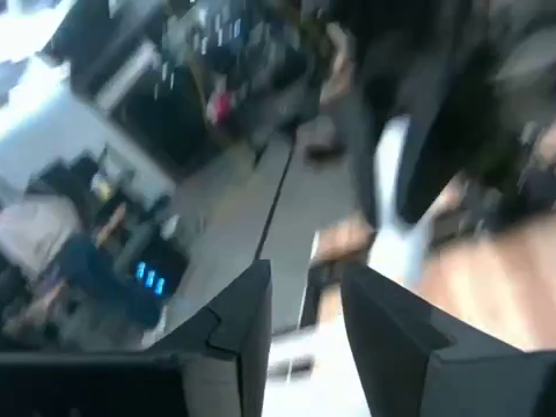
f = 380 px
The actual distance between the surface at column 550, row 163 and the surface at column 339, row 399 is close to 45 centimeters.
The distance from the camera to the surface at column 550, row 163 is 54 centimeters.
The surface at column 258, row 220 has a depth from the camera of 343 centimeters.
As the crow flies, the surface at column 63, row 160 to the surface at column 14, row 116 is 63 centimeters.
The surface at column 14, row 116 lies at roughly 386 centimeters from the camera.
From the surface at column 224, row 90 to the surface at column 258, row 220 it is 190 centimeters.
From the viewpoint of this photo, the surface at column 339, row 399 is 37 centimeters away.
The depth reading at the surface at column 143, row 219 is 406 centimeters.
